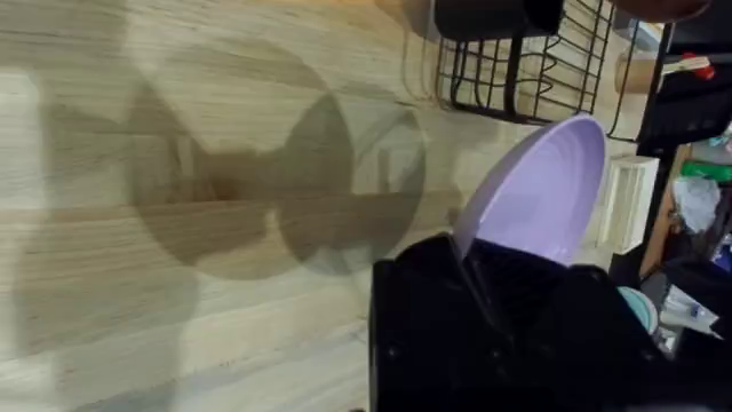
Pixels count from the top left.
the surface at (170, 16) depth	267 mm
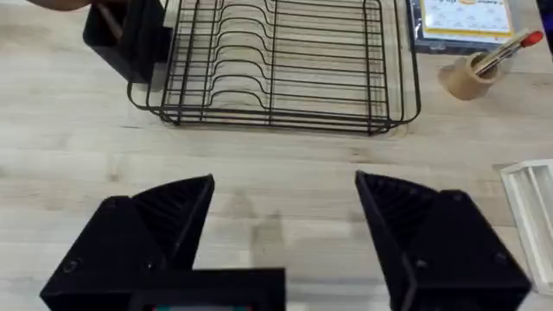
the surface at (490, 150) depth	521 mm
